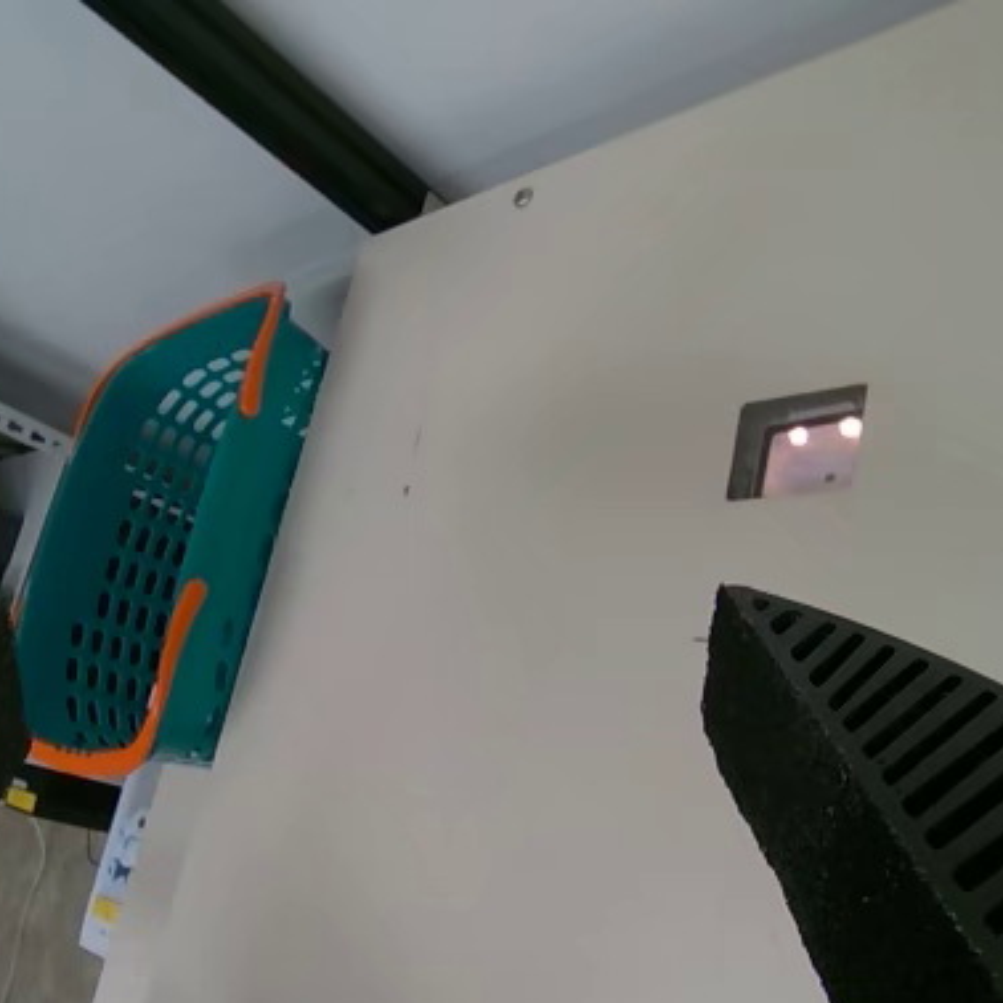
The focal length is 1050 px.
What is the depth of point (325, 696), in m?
0.660
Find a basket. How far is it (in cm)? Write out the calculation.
Location: (136, 611)
Opposite edges: (88, 776), (223, 304)
Size in pixels = sqrt((223 - 88)**2 + (776 - 304)**2) = 491 px
Real size ~ 39.7 cm
Distance from the camera = focal length * real size / size in pixels = 1050 * 39.7 / 491 = 84.9 cm
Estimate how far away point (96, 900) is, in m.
1.313
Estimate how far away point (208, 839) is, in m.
0.702
